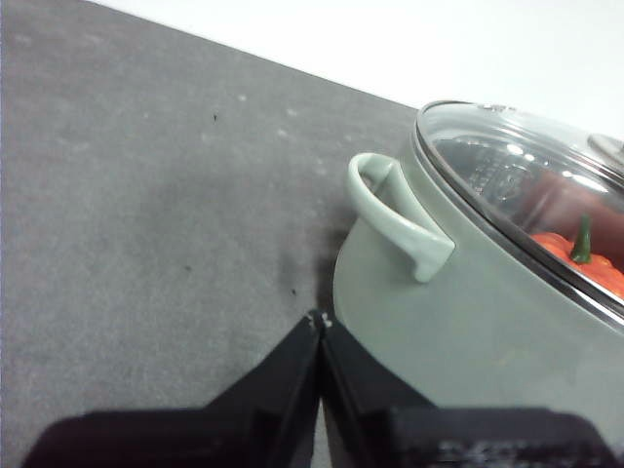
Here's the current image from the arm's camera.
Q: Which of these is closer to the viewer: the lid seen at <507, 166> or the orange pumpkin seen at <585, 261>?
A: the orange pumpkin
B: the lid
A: A
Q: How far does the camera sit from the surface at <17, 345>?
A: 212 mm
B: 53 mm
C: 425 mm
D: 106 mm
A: A
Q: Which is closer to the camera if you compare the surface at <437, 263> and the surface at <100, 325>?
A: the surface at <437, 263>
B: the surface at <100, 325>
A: A
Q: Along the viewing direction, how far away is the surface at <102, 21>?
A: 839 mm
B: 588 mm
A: B
